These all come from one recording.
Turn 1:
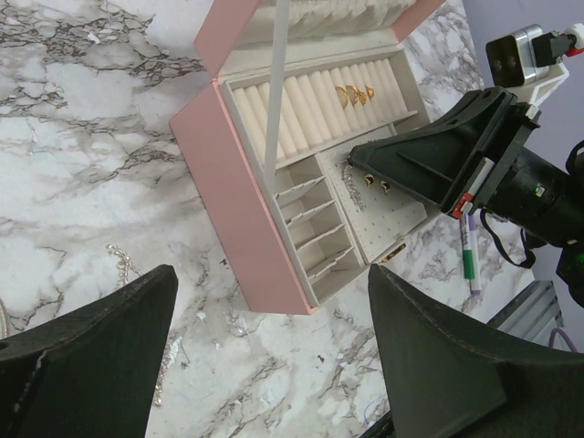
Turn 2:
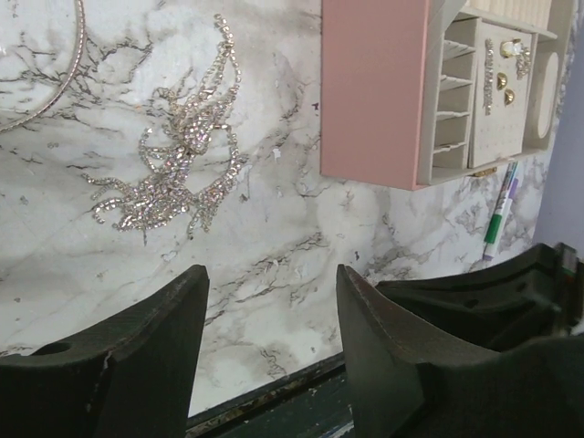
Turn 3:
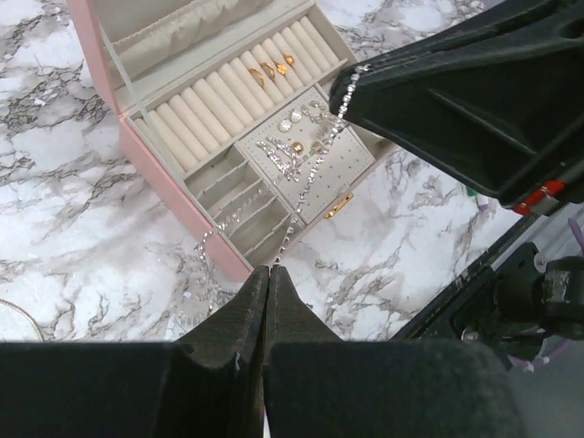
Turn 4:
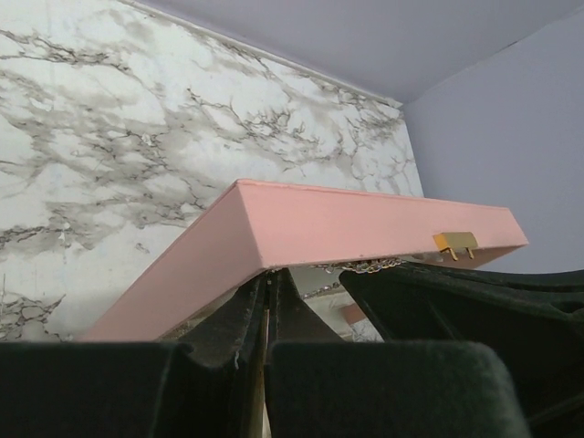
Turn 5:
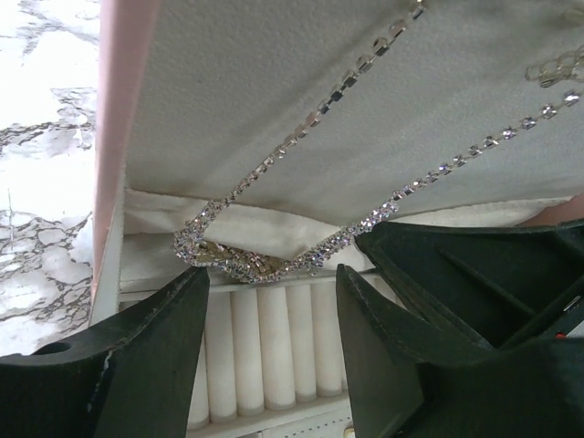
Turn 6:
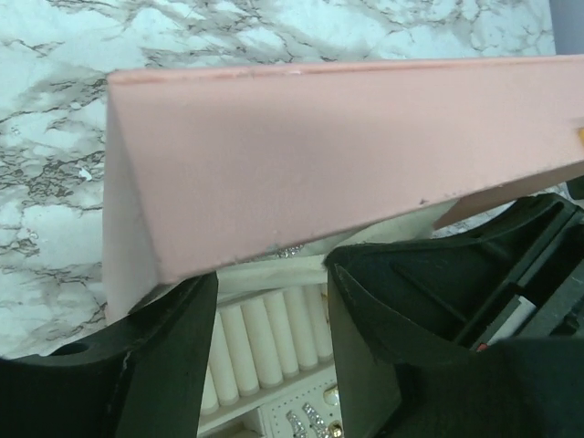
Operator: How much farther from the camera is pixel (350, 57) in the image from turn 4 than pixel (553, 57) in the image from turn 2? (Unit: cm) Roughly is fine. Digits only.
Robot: 26
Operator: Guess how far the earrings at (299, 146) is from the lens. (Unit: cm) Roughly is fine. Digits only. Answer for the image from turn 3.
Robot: 37
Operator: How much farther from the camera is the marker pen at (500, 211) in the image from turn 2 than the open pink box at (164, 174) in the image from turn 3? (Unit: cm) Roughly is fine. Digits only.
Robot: 23
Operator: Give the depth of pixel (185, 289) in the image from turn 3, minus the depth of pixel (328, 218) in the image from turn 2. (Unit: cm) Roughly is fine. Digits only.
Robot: 7
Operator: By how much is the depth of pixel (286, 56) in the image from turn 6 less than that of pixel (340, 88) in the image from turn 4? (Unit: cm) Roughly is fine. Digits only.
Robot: 27
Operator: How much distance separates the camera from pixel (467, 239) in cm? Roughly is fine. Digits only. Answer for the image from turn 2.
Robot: 51
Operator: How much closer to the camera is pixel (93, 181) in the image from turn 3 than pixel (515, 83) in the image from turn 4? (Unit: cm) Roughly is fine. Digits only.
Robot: 27
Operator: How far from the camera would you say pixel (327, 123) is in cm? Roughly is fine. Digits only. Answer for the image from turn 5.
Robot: 10
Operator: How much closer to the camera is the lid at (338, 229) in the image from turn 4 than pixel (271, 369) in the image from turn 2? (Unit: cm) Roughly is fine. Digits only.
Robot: 16
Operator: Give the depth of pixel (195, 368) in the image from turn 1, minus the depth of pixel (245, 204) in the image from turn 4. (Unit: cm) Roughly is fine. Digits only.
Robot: 18
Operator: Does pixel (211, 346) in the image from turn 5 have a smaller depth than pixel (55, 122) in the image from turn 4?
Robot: Yes.
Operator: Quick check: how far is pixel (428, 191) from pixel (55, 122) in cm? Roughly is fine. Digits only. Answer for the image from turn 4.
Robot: 63
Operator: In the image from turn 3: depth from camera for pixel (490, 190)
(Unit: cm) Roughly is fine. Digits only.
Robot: 16
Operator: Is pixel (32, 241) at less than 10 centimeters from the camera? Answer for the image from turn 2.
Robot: No.
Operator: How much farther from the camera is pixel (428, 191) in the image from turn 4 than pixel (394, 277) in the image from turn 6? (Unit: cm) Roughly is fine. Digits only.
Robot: 54
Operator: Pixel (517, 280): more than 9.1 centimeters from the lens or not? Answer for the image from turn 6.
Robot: Yes.
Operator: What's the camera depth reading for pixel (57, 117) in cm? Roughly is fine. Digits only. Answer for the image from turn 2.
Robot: 17
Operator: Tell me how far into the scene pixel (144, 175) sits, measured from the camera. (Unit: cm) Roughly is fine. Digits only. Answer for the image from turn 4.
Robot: 35
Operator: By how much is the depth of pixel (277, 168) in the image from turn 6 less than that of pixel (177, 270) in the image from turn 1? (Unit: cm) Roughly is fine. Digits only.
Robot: 21
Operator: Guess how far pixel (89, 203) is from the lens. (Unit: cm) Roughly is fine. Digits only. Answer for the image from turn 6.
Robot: 26
